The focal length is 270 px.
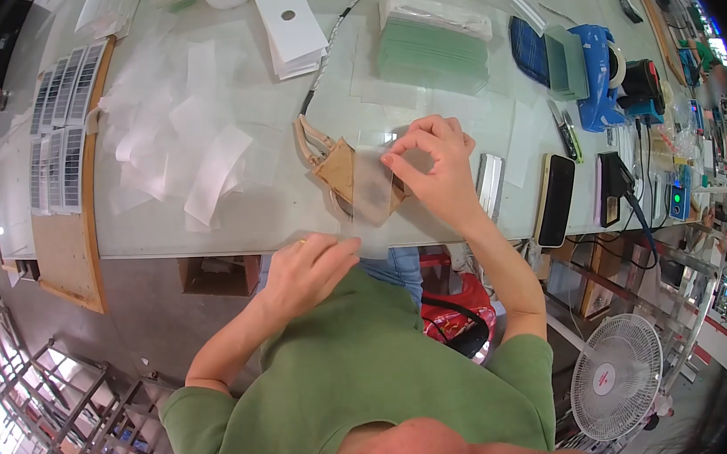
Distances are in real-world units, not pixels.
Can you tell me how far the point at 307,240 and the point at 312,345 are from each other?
142mm

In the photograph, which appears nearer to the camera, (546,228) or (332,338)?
(332,338)

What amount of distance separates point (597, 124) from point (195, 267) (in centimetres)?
131.4

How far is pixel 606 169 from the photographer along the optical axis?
0.379 metres

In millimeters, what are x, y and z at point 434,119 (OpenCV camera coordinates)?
(80, -121, 281)

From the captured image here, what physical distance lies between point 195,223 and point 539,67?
0.594 meters

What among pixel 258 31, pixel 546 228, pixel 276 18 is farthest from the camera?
pixel 546 228

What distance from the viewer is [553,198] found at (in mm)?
376

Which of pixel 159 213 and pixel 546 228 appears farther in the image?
pixel 546 228

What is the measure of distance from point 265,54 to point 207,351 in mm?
416

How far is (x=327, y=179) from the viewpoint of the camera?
1.004 ft

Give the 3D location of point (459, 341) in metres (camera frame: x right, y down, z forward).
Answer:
(0.325, 0.380, 0.813)

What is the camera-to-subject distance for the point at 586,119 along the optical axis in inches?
14.07

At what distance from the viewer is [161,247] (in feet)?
1.055

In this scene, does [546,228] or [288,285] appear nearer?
[288,285]

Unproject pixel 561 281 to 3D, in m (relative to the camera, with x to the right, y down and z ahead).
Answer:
(1.129, 0.299, 1.216)

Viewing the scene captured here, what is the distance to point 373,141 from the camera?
334 millimetres

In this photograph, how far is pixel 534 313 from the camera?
1.031 ft

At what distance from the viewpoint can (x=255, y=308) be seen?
1.012ft

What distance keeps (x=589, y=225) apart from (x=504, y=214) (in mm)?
256

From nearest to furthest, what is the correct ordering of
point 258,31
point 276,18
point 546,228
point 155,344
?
point 276,18
point 258,31
point 546,228
point 155,344

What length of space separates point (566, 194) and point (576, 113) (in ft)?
0.545

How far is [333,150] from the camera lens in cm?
30.1
